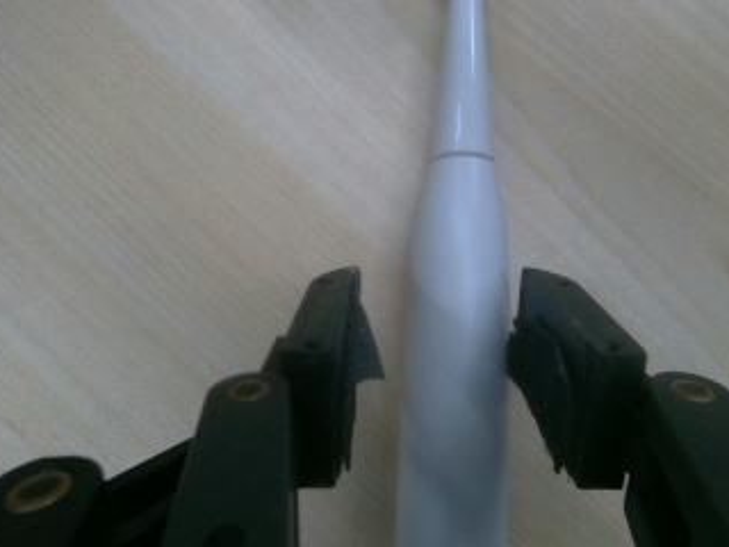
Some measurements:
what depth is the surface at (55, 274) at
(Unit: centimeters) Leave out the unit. 14.0
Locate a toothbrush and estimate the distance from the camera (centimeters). (459, 263), 9.6 centimetres
